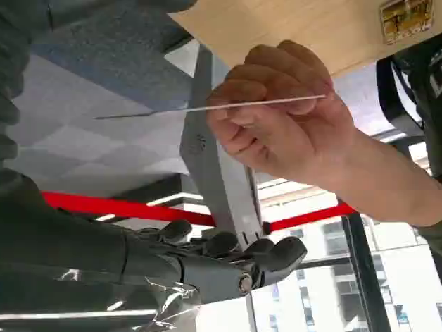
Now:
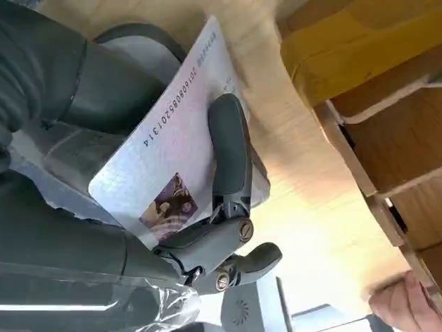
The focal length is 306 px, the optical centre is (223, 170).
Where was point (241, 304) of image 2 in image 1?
[198, 137]
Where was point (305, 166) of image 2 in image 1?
out of view
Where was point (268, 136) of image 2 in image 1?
out of view
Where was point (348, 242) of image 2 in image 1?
out of view
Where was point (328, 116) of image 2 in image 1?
moved
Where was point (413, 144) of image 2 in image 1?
out of view
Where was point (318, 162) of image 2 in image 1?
out of view
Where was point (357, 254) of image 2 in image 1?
out of view
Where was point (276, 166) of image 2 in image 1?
out of view
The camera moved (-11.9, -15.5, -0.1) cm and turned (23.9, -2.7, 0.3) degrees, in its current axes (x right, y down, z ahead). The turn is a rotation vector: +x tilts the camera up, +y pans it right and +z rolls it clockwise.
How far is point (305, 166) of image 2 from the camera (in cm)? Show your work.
In image 1: out of view, so can't triangulate
Depth by eye ≈ 21.3 cm
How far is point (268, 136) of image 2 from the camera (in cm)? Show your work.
In image 1: out of view, so can't triangulate
Depth by eye ≈ 18.7 cm
